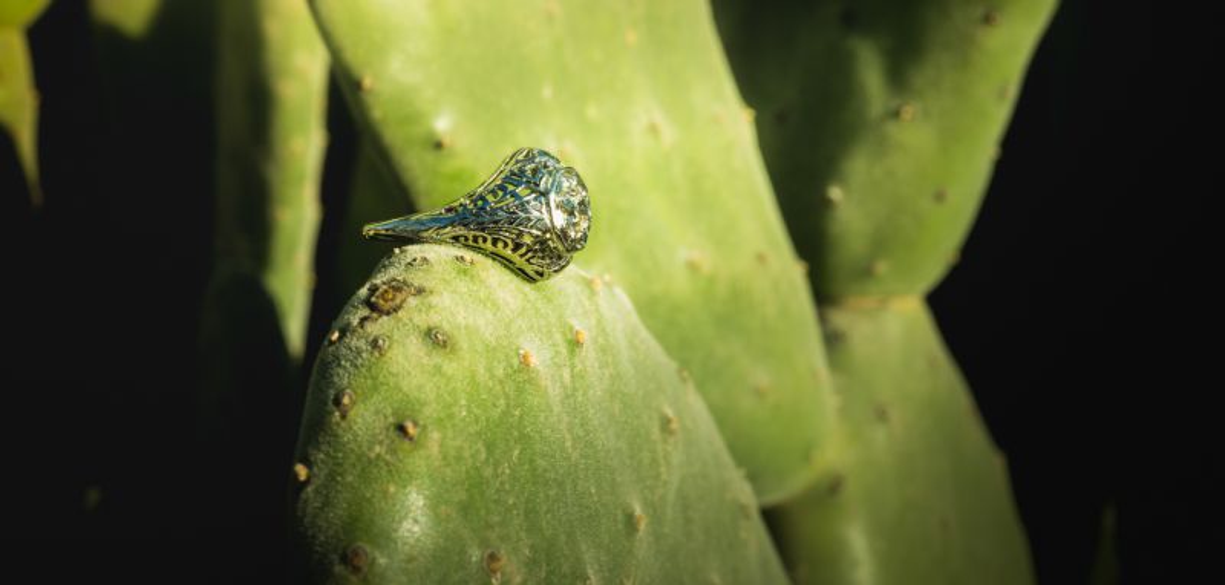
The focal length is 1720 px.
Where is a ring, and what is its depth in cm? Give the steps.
Position in the image: (509, 216)
Edge pixels: (362, 235), (588, 207)
Apparent size = √((588 - 362)² + (235 - 207)²) = 228 px
Actual size ≈ 2.2 cm
Distance = focal length × actual size / apparent size = 1720 × 2.2 / 228 = 16.6 cm
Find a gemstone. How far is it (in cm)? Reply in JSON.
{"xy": [568, 207], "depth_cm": 16.7}
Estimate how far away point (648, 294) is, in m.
0.22
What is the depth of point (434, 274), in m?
0.16
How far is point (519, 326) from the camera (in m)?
0.16
